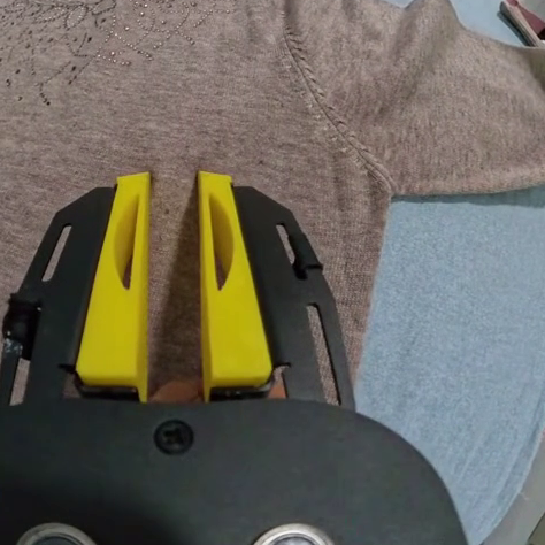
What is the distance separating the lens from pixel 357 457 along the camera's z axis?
0.183 feet

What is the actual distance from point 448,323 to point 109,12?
0.287 m

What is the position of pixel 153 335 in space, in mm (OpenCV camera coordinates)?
(-50, 29, 133)

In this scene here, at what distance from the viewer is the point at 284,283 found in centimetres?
8.5

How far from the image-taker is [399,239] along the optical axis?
0.526ft

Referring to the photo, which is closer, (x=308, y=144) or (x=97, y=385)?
(x=97, y=385)

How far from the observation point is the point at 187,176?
145 millimetres

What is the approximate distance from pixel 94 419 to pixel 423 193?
0.570ft

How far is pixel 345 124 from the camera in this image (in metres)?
0.162

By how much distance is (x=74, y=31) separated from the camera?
147 millimetres

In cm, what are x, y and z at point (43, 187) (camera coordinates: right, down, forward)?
(-11.7, -4.0, 13.2)

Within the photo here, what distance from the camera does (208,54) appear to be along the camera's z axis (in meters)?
0.157

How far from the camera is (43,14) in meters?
0.145

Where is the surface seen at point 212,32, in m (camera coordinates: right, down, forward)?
(-0.030, -0.148, 0.160)

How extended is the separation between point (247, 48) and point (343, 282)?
0.143 metres

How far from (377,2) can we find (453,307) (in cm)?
22.1

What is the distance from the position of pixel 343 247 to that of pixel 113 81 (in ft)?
0.516

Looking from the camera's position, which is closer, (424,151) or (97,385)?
(97,385)

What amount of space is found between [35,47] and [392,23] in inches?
10.54

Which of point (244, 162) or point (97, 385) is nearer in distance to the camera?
point (97, 385)

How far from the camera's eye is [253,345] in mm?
72
